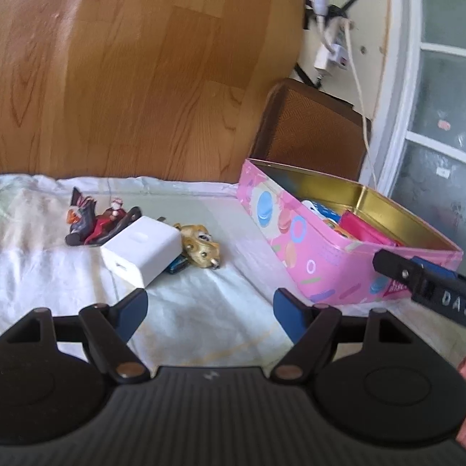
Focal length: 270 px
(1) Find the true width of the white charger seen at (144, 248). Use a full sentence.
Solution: The real-world width of the white charger seen at (144, 248) is close to 6.1 cm.
